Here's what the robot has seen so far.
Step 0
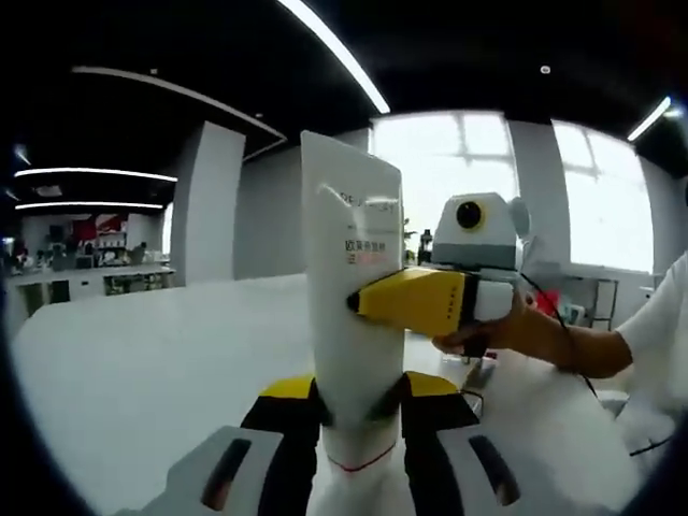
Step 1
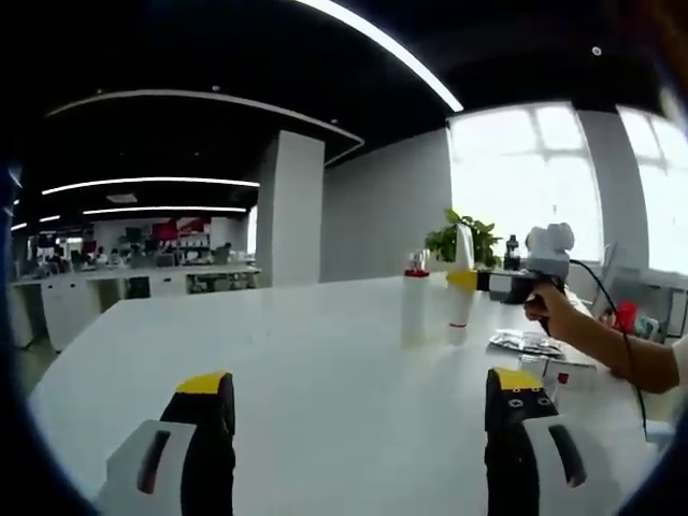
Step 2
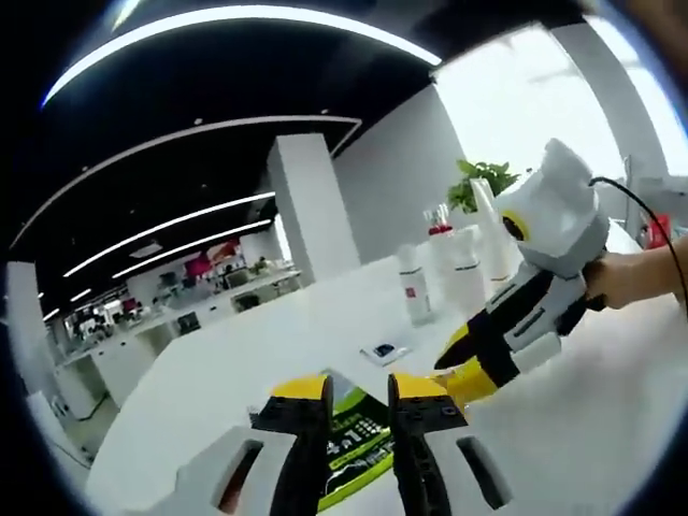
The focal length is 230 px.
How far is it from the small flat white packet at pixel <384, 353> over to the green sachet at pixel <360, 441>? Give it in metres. 0.14
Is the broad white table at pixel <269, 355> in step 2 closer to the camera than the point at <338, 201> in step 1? Yes
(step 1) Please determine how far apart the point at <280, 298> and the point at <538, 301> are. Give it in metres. 0.76
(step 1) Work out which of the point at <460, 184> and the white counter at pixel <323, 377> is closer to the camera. white counter at pixel <323, 377>
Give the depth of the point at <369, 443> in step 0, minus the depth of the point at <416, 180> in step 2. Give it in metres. -2.52
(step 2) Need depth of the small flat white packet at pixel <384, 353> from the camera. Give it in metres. 0.28
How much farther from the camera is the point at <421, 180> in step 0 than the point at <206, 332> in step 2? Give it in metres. 1.60
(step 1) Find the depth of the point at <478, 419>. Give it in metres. 0.17
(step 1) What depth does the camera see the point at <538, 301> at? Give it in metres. 0.25
